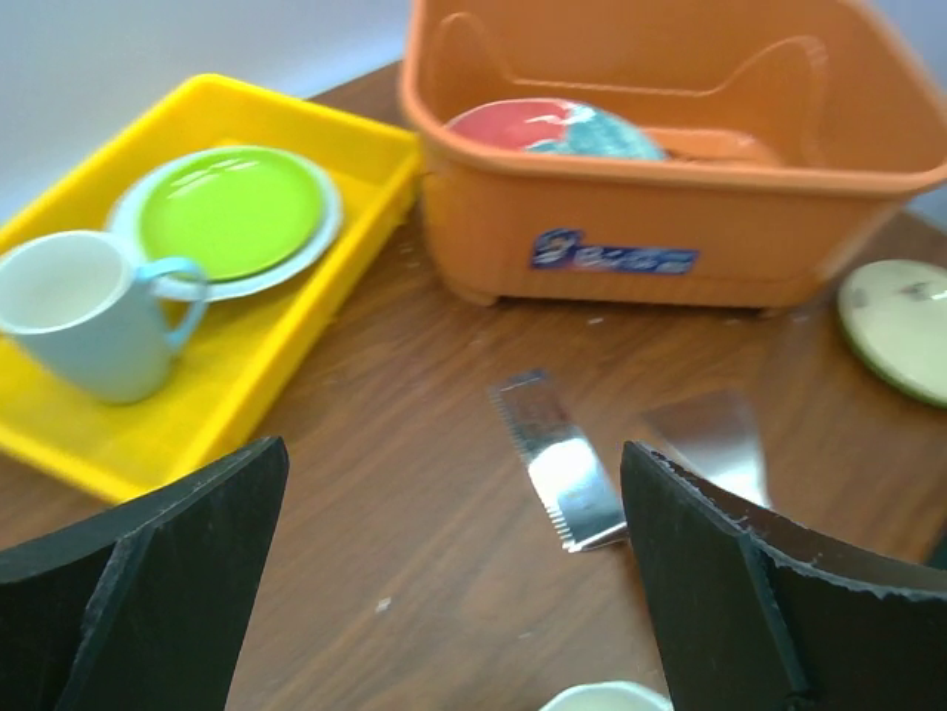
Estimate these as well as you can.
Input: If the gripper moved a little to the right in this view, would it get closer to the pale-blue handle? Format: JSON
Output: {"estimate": "no"}
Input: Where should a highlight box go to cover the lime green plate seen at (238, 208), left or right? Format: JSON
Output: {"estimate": "left"}
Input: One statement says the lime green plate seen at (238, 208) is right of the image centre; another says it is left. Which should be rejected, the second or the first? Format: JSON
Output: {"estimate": "the first"}
